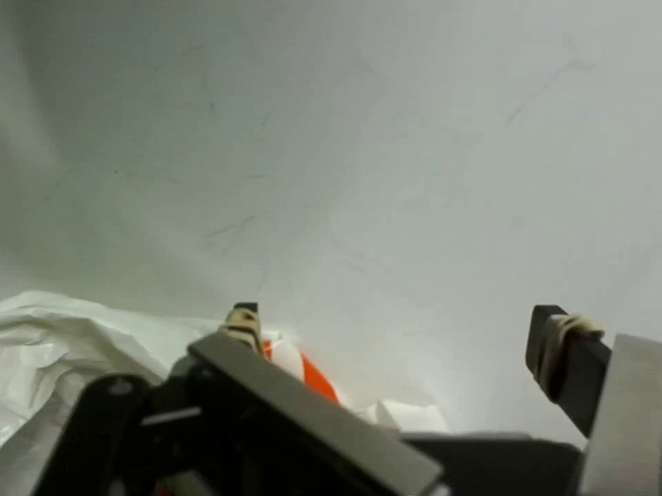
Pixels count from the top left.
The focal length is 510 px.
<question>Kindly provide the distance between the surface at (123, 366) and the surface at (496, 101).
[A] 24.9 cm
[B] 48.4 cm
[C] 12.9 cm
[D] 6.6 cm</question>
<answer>A</answer>
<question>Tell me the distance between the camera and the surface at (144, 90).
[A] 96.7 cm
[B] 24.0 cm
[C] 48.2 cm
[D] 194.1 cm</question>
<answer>B</answer>
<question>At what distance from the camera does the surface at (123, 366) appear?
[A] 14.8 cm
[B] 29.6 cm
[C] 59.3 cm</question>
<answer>B</answer>
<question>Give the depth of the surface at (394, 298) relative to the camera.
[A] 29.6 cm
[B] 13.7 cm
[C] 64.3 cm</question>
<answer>A</answer>
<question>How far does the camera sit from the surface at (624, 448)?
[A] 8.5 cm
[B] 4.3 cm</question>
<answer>A</answer>
